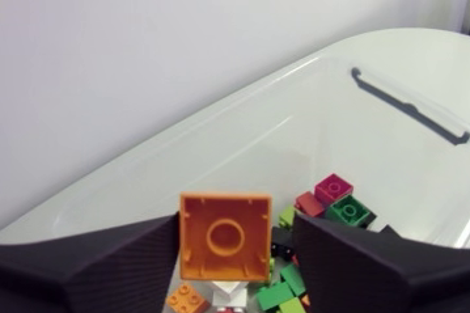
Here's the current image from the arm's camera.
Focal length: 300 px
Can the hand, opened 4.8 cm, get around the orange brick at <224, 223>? yes
